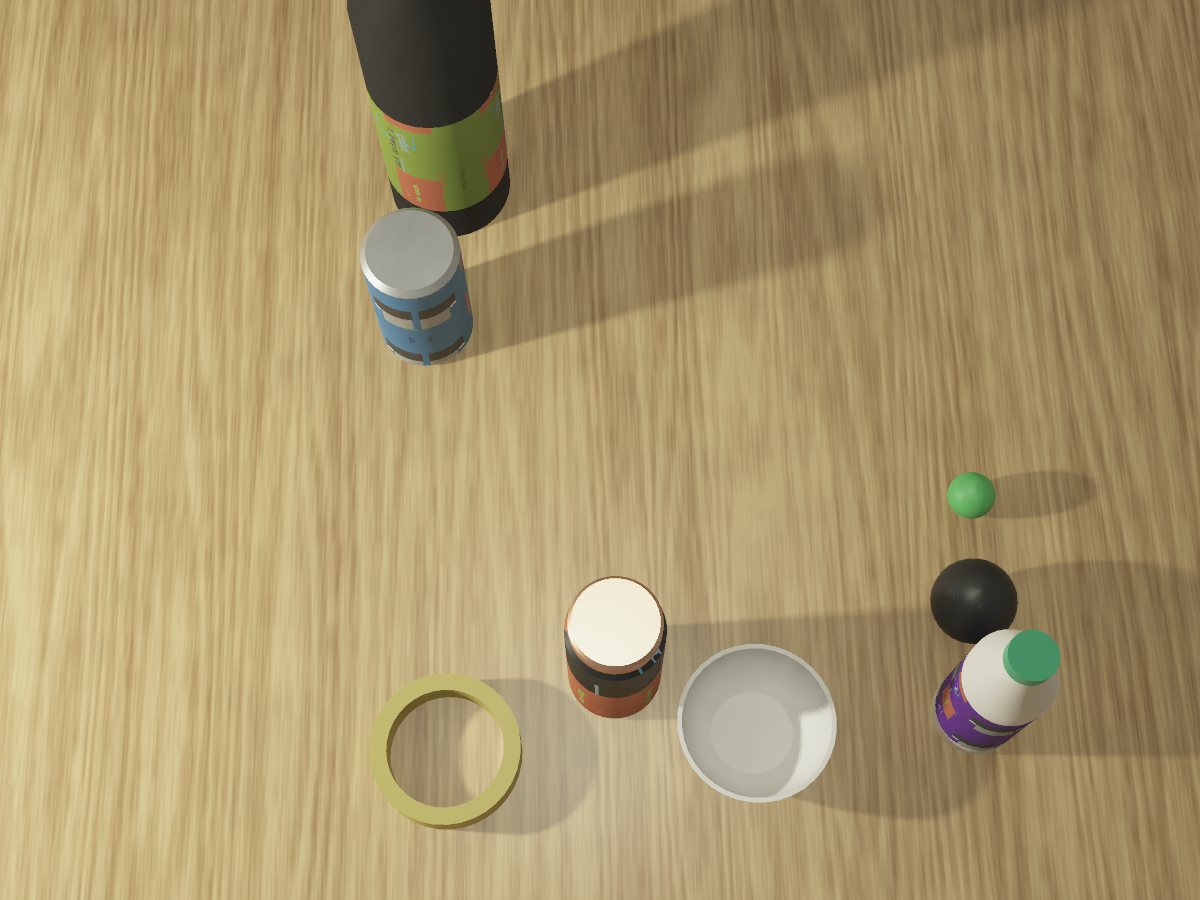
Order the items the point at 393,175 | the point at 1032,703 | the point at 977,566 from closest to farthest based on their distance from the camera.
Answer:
1. the point at 1032,703
2. the point at 977,566
3. the point at 393,175

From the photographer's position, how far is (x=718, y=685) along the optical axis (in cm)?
111.8

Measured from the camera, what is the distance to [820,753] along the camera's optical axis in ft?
3.567

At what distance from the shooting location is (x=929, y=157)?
126.6 cm

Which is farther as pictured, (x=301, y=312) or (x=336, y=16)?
(x=336, y=16)

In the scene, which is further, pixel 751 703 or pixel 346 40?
pixel 346 40

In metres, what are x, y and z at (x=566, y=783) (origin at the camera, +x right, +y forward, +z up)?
(-0.022, 1.111, -0.219)

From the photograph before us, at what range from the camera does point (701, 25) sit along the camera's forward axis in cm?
130.5

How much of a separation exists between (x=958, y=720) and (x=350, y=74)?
65.8 cm

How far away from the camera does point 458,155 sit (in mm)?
1139

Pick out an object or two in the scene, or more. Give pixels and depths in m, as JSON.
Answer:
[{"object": "ball", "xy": [973, 600], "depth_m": 1.094}]

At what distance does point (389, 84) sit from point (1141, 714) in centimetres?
63.9

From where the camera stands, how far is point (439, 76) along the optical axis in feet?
3.428

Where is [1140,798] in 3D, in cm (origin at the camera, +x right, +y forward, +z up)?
(35.3, 110.6, -22.8)

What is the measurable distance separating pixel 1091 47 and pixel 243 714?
80.0cm

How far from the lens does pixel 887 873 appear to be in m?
1.091

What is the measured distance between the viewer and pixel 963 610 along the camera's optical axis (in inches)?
43.17

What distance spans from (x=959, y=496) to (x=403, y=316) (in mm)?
394
